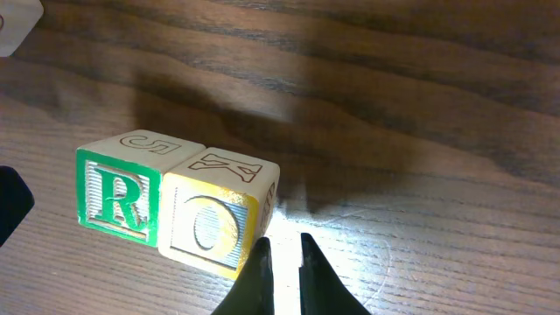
The block at 123,163 is located 57 mm from the end effector's fingertips.
